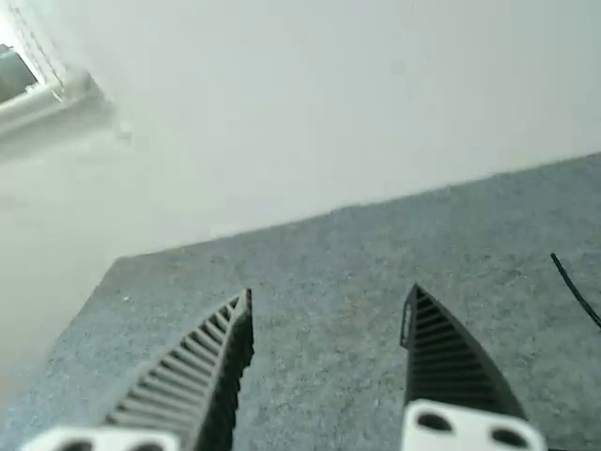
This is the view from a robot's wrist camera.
- From where the camera sits, does the surface at (x=371, y=203) lie nearer than the surface at (x=343, y=346)? Write 1 for yes and 0 for no.
- 0
- Are the camera and the white wall near (x=329, y=113) separated by more than 760 millimetres? Write 1 for yes and 0 for no.
- 0
- depth from camera for the surface at (x=530, y=125)
- About 471 millimetres
- When you look at this picture and think about how far things are from the camera, which would you say is nearer, the surface at (x=181, y=183) or the surface at (x=299, y=85)?
- The surface at (x=299, y=85)
- Is the surface at (x=167, y=318) further back in the scene than the surface at (x=492, y=335)? Write 1 for yes and 0 for no.
- 1
- In three-dimensional space, how far apart are the white wall near (x=329, y=113) and the surface at (x=181, y=183)?
- About 227 millimetres
